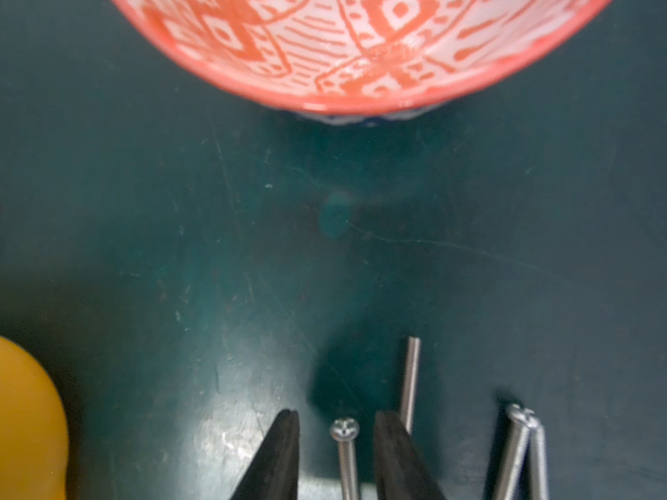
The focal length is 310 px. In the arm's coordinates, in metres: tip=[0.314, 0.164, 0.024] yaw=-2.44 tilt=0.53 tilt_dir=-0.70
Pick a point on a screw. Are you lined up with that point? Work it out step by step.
Screw: pixel (350, 471)
Where the gripper would land: (332, 413)
Gap right in the image ≈ 0.006 m
Gap up in the image ≈ -0.018 m
Image right, in the arm's axes = (cos(yaw), sin(yaw)) = (cos(-2.44), sin(-2.44)) = (-0.764, -0.645)
Image up, in the arm's axes = (-sin(yaw), cos(yaw)) = (0.645, -0.764)
Move = gap right * image right + gap up * image up = 0.006 * (-0.764, -0.645) + (-0.018) * (0.645, -0.764) = (-0.016, 0.010) m
Goal = tip + move = (0.314, 0.164) + (-0.016, 0.010) = (0.298, 0.174) m
Length of the move = sqrt((-0.016)^2 + 0.010^2) = 0.019 m
Lined up (within 0.02 m)? 0.019 < 0.02, so yes
